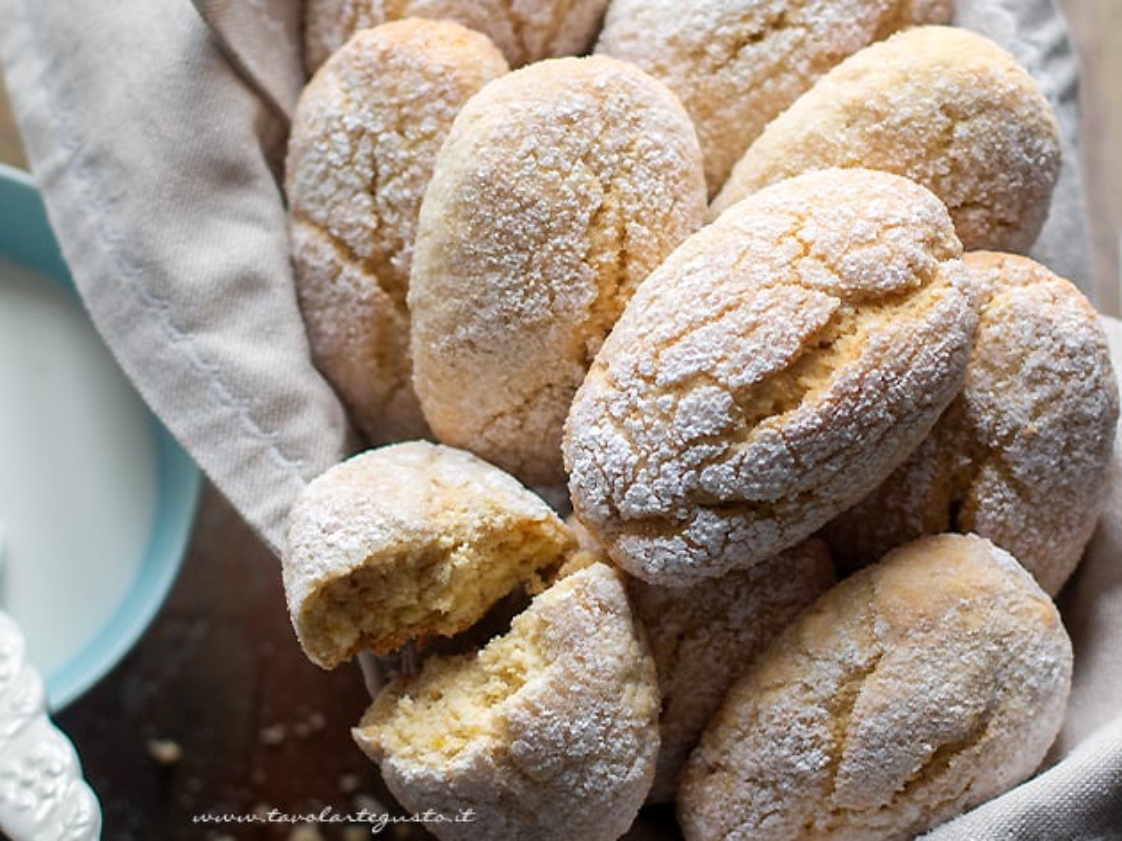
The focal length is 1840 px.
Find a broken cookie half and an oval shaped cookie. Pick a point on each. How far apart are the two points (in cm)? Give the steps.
Broken cookie half: pixel (408, 549), depth ≈ 31.1 cm
Oval shaped cookie: pixel (540, 246), depth ≈ 31.9 cm
Difference in the image plane ≈ 5.7 cm
Depth difference = 31.9 - 31.1 = 0.8 cm
Distance = sqrt(difference in the image plane^2 + depth difference^2) = sqrt(5.7^2 + 0.8^2) = 5.8 cm
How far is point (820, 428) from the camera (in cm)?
29.8
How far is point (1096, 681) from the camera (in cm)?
34.1
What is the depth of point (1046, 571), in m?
0.335
